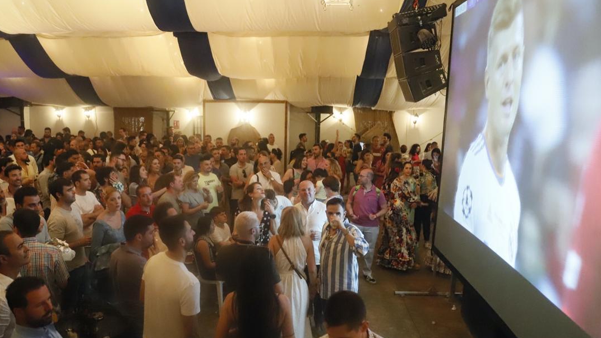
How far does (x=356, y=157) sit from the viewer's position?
401 inches

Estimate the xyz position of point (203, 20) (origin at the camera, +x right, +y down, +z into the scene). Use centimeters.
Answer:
(-111, -170, 479)

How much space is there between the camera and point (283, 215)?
3009 millimetres

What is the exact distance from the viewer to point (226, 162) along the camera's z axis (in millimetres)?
7283

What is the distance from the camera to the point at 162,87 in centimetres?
942

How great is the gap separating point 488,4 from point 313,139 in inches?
448

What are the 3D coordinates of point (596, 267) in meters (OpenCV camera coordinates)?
(0.97, 0.32, 1.43)

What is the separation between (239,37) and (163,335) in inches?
186

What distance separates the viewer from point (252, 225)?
8.56 ft

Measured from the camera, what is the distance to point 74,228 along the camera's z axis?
10.6 feet

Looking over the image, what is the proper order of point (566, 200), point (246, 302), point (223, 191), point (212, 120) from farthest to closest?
point (212, 120) > point (223, 191) > point (246, 302) > point (566, 200)

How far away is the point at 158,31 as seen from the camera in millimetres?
6189

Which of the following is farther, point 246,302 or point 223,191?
point 223,191

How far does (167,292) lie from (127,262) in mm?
518

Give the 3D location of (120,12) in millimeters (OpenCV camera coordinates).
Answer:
(-2015, -1759, 4653)

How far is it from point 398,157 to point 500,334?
9.67ft

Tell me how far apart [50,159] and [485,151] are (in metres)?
5.92

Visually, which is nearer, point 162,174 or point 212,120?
point 162,174

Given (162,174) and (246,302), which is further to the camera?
(162,174)

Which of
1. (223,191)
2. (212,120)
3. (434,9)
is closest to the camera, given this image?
(434,9)

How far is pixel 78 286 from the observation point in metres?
3.23

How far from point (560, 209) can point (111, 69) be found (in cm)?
688

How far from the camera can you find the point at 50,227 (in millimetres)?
3164
